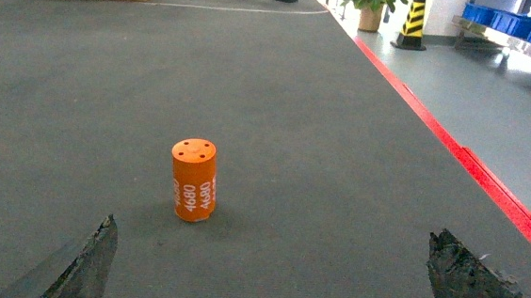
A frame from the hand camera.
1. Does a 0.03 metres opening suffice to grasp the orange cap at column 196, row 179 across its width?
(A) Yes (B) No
(B) No
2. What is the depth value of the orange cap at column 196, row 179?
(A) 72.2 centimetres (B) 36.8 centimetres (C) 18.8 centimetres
(B) 36.8 centimetres
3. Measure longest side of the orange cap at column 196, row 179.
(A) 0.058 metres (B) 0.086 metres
(B) 0.086 metres
